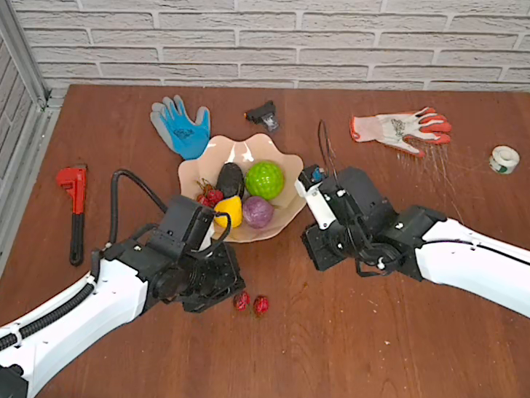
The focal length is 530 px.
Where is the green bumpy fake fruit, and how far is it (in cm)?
(265, 180), 99.4 cm
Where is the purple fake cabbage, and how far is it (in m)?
(258, 212), 0.967 m
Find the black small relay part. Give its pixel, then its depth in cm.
(266, 114), 118.7 cm
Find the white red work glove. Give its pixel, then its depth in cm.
(402, 130), 117.7 cm
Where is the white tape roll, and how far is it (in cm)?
(504, 159), 110.5 cm
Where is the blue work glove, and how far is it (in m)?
(187, 138), 1.144 m
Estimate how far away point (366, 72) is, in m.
1.245
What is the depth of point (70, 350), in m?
0.506
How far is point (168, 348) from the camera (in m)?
0.869
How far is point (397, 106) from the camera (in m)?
1.244
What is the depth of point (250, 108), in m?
1.205
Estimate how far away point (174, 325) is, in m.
0.892
